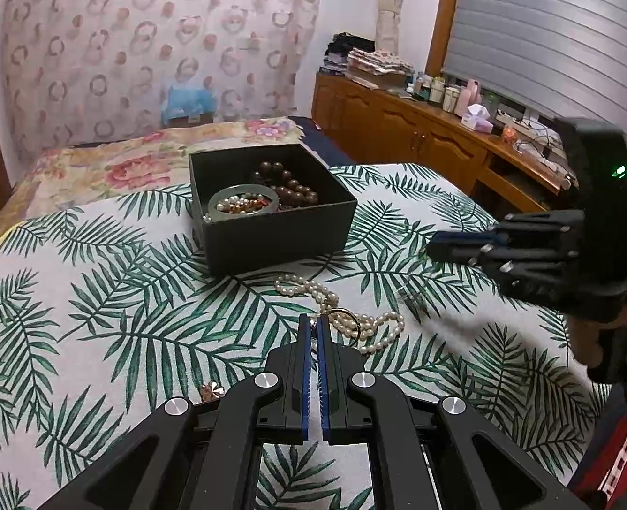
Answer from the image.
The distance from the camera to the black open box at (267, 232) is 8.6 inches.
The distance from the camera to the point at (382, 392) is 2.9 inches.
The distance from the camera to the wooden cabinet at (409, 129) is 55.0 inches.
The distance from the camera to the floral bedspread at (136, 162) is 37.5 inches.
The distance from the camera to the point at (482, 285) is 10.7 inches.
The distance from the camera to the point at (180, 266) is 9.1 inches.
